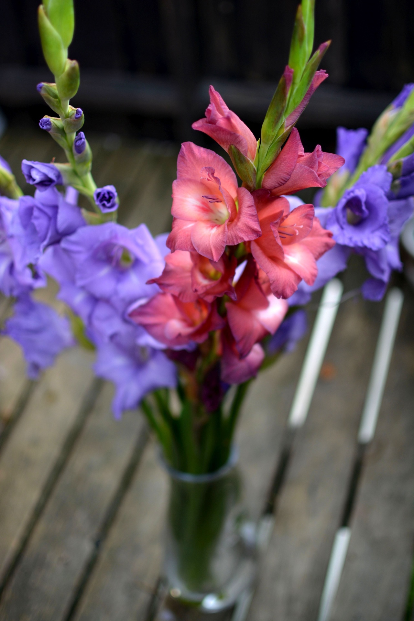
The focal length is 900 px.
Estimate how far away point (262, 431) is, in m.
1.310
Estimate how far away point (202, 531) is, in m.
1.063
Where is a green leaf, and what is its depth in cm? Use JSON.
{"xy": [277, 108], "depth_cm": 63.4}
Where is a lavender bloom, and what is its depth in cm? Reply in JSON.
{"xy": [114, 262], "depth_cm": 78.0}
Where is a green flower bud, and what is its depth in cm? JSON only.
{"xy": [51, 44], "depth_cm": 66.7}
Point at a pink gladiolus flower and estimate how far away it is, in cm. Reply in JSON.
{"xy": [208, 205], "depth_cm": 68.2}
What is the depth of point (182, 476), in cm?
99.0
